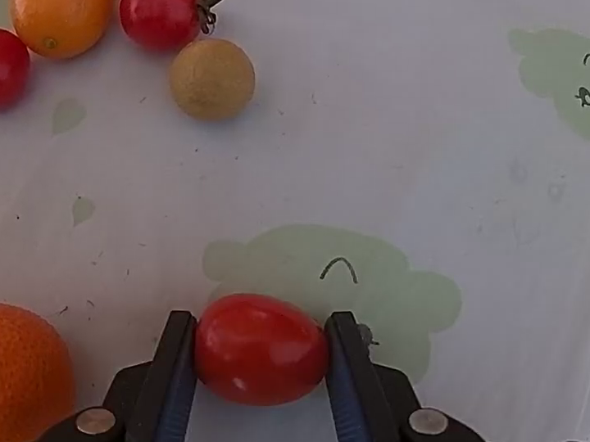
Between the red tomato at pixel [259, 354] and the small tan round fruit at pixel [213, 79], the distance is seven centimetres.
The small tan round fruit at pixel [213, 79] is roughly two centimetres across.
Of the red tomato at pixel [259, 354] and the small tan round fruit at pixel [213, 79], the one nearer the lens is the red tomato.
